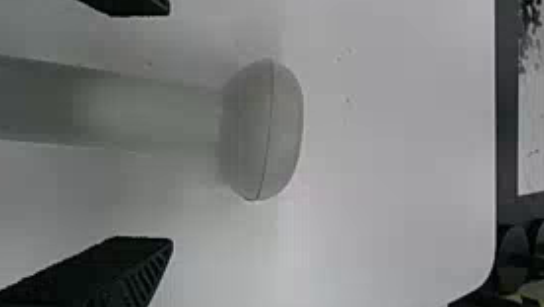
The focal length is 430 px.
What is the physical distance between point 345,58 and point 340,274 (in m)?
0.155

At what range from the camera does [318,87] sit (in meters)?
0.288

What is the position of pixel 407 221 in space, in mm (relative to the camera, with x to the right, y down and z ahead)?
(112, 56, 348)

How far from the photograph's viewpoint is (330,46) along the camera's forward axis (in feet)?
0.954

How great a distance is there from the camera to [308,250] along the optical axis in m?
0.291

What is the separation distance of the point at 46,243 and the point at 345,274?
193 mm

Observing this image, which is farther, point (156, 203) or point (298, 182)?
point (298, 182)

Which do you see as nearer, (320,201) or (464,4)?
(320,201)

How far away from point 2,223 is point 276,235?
14.3cm

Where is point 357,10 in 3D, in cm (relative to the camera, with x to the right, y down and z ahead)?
(6.3, -10.6, 30.5)

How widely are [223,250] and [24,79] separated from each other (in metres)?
0.133

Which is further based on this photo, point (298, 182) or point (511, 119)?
point (511, 119)

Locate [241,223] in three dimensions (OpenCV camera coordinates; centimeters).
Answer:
(-1.7, 4.1, 26.0)

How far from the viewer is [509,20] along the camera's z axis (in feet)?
6.279

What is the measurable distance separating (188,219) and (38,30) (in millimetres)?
116

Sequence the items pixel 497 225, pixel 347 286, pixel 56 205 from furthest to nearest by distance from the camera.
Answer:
pixel 497 225 > pixel 347 286 > pixel 56 205

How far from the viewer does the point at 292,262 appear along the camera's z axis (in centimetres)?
28.4

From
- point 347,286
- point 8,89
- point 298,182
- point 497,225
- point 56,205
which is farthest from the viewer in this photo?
point 497,225

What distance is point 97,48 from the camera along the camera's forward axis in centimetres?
21.1

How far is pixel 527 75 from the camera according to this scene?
6.667 ft

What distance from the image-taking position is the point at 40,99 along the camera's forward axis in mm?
186

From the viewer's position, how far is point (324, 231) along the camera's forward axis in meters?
0.298

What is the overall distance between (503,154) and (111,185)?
2.073m
